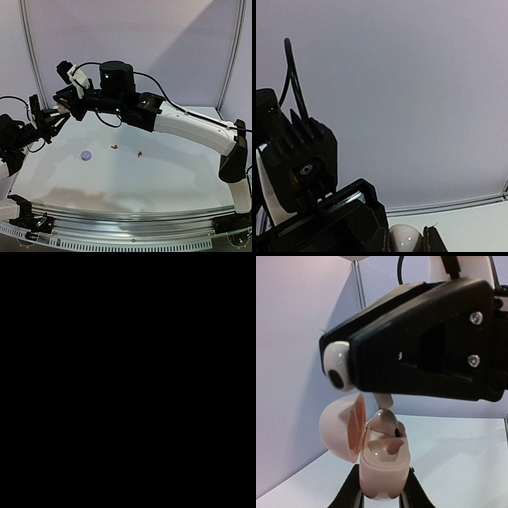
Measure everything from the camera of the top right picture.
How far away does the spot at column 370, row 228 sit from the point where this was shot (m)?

0.151 meters

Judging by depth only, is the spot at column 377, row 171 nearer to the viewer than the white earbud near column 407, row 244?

No

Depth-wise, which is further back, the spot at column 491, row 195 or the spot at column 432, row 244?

The spot at column 491, row 195

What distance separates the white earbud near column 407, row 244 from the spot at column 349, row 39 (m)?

0.410 meters

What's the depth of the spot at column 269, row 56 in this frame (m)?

0.426 meters

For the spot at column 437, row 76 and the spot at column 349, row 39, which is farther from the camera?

The spot at column 437, row 76

